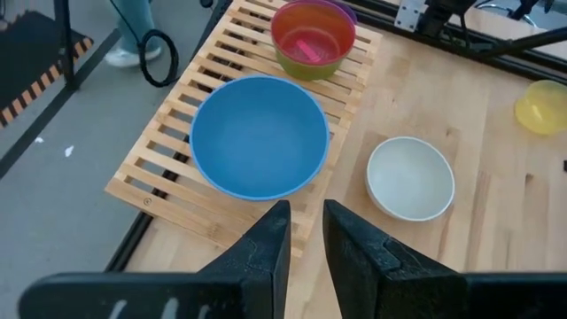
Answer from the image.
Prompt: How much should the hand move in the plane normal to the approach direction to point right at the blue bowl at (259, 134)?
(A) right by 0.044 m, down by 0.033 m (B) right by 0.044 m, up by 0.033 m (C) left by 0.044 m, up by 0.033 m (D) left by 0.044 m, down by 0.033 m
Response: (D)

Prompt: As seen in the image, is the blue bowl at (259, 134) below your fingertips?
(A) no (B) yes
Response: (A)

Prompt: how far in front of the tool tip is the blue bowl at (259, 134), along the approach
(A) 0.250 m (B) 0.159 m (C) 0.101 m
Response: (A)

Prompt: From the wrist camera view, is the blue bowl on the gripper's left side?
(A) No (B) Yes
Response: (B)

